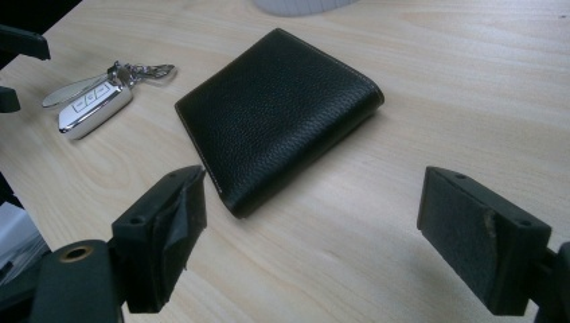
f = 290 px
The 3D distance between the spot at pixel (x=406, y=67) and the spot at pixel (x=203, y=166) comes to 5.4 inches.
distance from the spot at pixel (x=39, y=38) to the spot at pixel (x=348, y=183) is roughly 13.4 inches
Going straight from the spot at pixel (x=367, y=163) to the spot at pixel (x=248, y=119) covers 2.9 inches.
